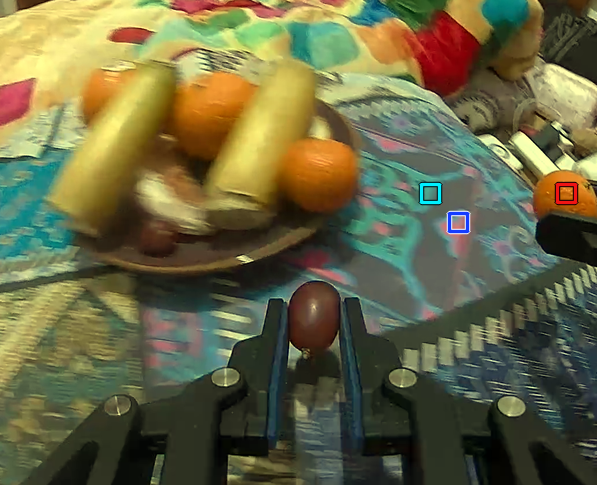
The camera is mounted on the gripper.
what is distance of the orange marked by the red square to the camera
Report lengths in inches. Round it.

4

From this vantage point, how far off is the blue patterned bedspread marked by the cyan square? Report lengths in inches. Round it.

9

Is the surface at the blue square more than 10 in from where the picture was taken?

no

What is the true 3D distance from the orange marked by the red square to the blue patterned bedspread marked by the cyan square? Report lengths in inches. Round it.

4

